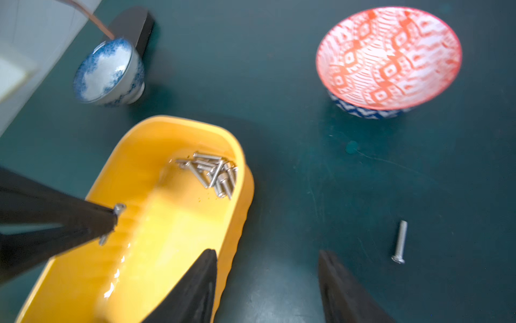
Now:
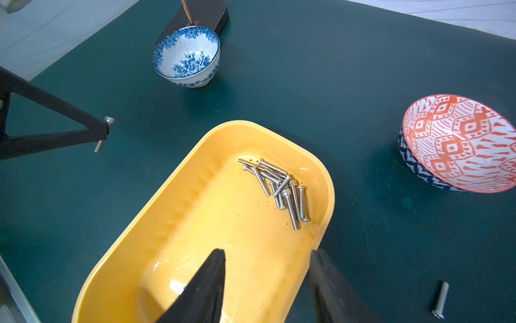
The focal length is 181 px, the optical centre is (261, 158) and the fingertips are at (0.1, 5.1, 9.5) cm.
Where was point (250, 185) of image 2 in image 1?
[189, 182]
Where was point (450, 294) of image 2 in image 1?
[408, 233]
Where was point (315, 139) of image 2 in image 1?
[248, 114]
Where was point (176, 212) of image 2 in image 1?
[119, 233]
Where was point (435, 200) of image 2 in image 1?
[383, 134]
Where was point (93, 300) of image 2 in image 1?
out of view
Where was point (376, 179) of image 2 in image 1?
[316, 133]
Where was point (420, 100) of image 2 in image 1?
[334, 29]
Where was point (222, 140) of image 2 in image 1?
[145, 145]
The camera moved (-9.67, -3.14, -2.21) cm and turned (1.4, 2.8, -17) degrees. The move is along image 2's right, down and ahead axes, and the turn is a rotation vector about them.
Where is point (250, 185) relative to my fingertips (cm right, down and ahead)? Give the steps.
Same point in image 1: (189, 182)
Lens distortion: small
Corrected for the turn = (189, 182) rotated by (-1.4, -2.8, 17) degrees = (174, 163)
Parallax in x = 174 - 250 = -76 px
Pixels from centre = 174 - 261 = -87 px
Depth = (focal length * move right - pixels from centre * move ahead) / parallax = (181 * (-9.67) - (-87) * (-2.21)) / (-76) = (-1750.27 - 192.27) / (-76) = -1942.54 / (-76) = 25.6 cm
Right of the camera ≈ -1.6 cm
Down from the camera ≈ 3.6 cm
From the fingertips = (right, down, depth) - fingertips = (-1.6, 3.6, 25.6) - (0.1, 5.1, 9.5) = (-1.7, -1.5, 16.1) cm
Would the fingertips close on that exact spot? no
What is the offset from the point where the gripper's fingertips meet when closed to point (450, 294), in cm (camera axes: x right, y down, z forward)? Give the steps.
Same point in image 1: (408, 233)
Lens distortion: small
Corrected for the turn = (408, 233) rotated by (-1.4, -2.8, 17) degrees = (368, 273)
Parallax in x = 368 - 450 = -82 px
Pixels from centre = 368 - 261 = 107 px
Depth = (focal length * move right - pixels from centre * move ahead) / parallax = (181 * (-9.67) - 107 * (-2.21)) / (-82) = (-1750.27 - (-236.47)) / (-82) = -1513.8 / (-82) = 18.5 cm
Right of the camera ≈ 19.3 cm
Down from the camera ≈ 13.0 cm
From the fingertips = (right, down, depth) - fingertips = (19.3, 13.0, 18.5) - (0.1, 5.1, 9.5) = (19.2, 7.9, 9.0) cm
Would the fingertips close on that exact spot? no
